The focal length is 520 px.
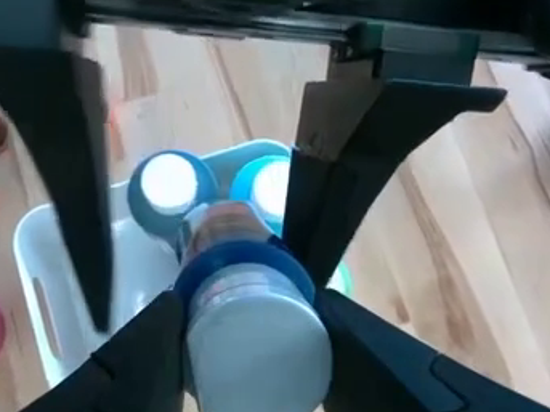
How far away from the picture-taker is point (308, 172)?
5.66 inches

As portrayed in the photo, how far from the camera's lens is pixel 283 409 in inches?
3.59

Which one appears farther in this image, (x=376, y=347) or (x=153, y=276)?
(x=153, y=276)

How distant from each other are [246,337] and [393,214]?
362mm

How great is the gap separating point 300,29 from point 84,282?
0.268ft

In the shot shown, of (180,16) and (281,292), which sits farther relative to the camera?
(180,16)

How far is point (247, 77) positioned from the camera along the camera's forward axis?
0.45 meters

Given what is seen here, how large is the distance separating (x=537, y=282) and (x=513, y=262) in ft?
0.08

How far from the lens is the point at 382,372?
2.94 inches

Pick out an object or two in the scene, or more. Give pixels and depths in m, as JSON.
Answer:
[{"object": "white tray", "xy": [45, 265], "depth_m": 0.356}, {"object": "blue paint bottle", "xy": [246, 321], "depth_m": 0.087}]

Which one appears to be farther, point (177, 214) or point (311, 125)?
point (177, 214)

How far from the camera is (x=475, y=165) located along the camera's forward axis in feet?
1.48

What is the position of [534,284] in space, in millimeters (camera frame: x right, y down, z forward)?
(203, 63, 437)

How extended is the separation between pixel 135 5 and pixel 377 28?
5.5cm

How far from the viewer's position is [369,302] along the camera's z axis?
16.51 inches

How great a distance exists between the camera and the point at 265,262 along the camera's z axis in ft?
0.36

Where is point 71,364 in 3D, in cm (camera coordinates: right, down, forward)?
(-14.3, 11.1, 34.8)

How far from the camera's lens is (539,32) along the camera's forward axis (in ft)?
0.36
